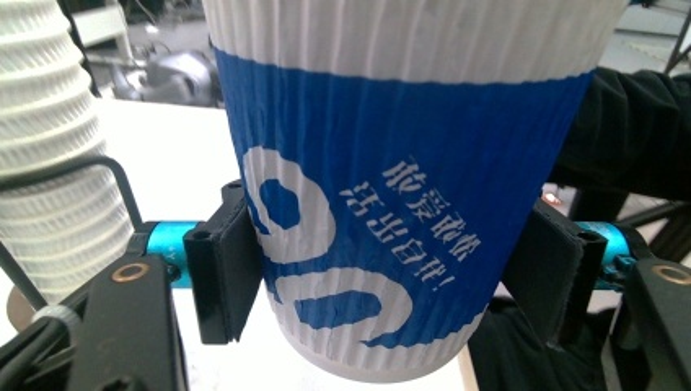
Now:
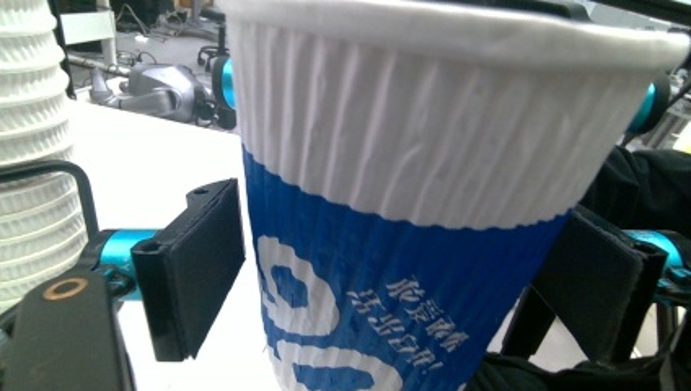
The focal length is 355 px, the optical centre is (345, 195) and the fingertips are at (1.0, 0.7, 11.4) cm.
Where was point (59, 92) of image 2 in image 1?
[84, 90]
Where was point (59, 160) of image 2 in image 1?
[96, 155]
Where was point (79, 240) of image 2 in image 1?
[125, 227]
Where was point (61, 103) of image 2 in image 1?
[88, 102]
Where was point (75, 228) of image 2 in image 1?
[120, 217]
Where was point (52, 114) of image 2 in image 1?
[82, 113]
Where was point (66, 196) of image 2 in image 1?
[107, 188]
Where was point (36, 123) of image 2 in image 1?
[69, 122]
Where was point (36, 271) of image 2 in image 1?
[93, 258]
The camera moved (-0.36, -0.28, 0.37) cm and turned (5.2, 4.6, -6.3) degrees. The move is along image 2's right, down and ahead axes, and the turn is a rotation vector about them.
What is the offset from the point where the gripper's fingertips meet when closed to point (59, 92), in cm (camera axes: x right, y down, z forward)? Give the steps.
In image 1: (84, 90)
Lens distortion: small
Without the rotation = (84, 90) rotated by (-5.2, -4.6, 6.3) degrees = (57, 88)
Parallax in y = 88 - 92 = -4 px, too small to triangulate
Estimated depth ≈ 17.9 cm
Right of the camera ≈ -14.6 cm
Down from the camera ≈ -5.3 cm
Offset = (right, down, depth) - fingertips = (-14.6, -5.3, 17.9) - (1.0, 0.7, 11.4) = (-15.6, -6.0, 6.5) cm
Would closing now pinch that exact spot? no
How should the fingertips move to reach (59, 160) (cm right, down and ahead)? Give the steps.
In image 1: (96, 155)
Lens distortion: small
Without the rotation = (96, 155) rotated by (-5.2, -4.6, 6.3) degrees = (58, 156)
Parallax in y = 156 - 160 = -4 px, too small to triangulate
Estimated depth ≈ 18.3 cm
Right of the camera ≈ -14.9 cm
Down from the camera ≈ -1.8 cm
Offset = (right, down, depth) - fingertips = (-14.9, -1.8, 18.3) - (1.0, 0.7, 11.4) = (-15.9, -2.5, 6.9) cm
Would closing now pinch that exact spot? no
